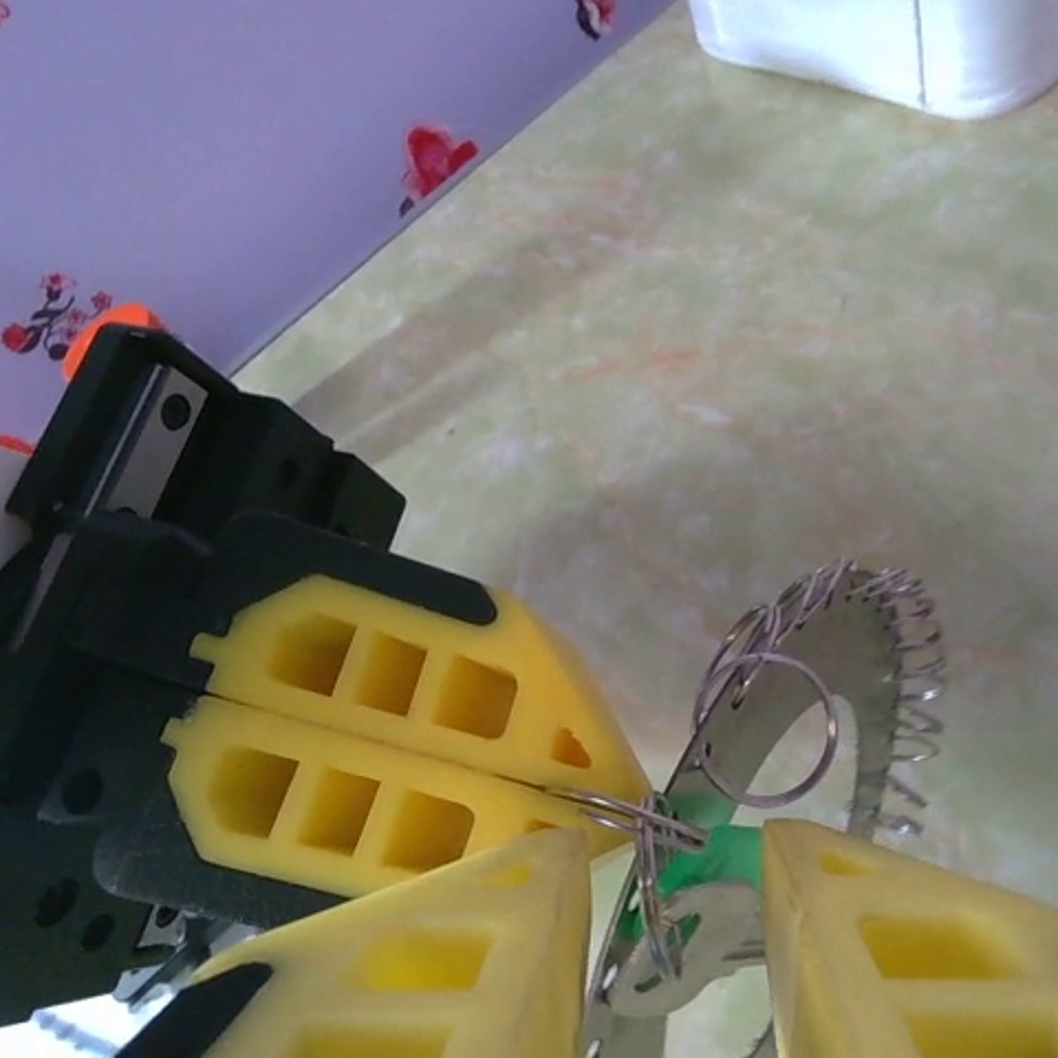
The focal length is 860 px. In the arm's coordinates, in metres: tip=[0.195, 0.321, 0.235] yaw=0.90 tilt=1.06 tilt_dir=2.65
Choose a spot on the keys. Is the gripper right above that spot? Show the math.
Keys: pixel (682, 867)
Spot straight below the gripper: (758, 922)
Offset right in the image ≈ -0.009 m
Offset up in the image ≈ 0.007 m
Image right, in the arm's axes = (cos(yaw), sin(yaw)) = (cos(0.90), sin(0.90)) = (0.622, 0.783)
Image up, in the arm's axes = (-sin(yaw), cos(yaw)) = (-0.783, 0.622)
Move = offset right × image right + offset up × image up = -0.009 × (0.622, 0.783) + 0.007 × (-0.783, 0.622) = (-0.011, -0.003) m
Target = tip + move = (0.195, 0.321) + (-0.011, -0.003) = (0.184, 0.318) m
Length of the move = √((-0.011)² + (-0.003)²) = 0.011 m
Lined up (within 0.02 m)? 0.011 < 0.02, so yes
